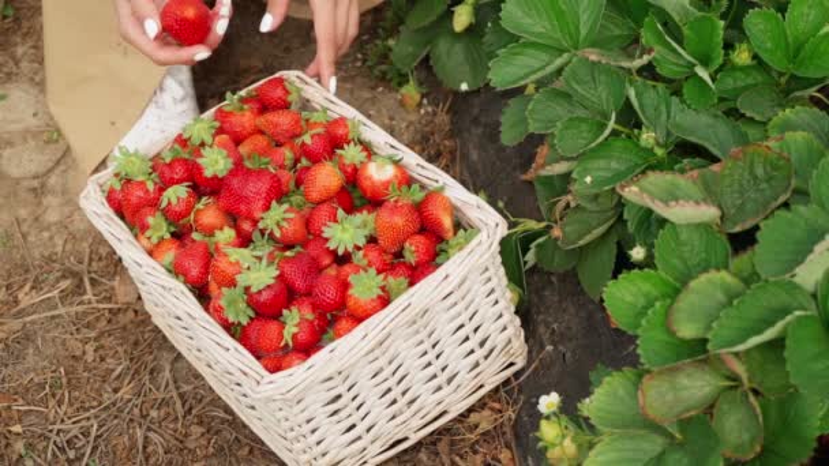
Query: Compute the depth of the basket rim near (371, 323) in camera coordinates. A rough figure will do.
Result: About 4 ft.
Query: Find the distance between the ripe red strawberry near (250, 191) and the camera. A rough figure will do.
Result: I'd estimate 5 ft.
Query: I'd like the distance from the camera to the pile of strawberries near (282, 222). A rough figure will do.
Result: Looks like 5 ft.
